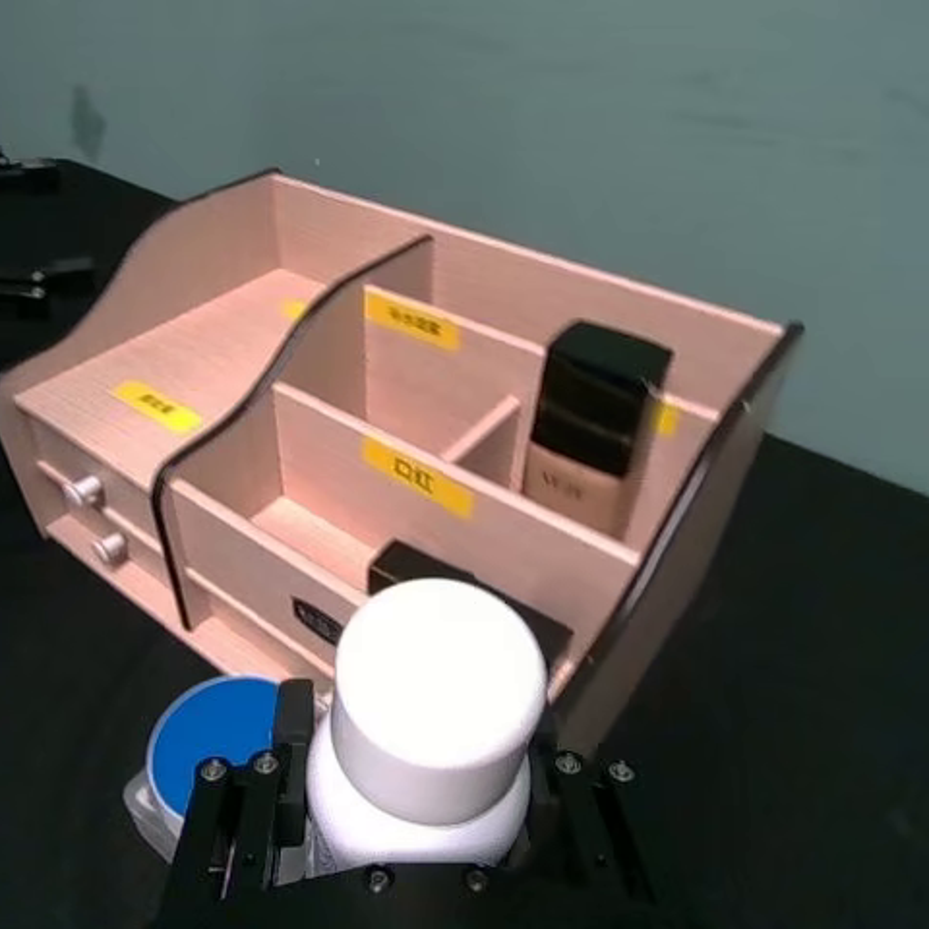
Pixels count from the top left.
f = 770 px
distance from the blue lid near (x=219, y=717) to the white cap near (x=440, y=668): 6.0 inches
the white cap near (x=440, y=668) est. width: 1.2 inches
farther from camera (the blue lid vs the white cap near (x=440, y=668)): the blue lid
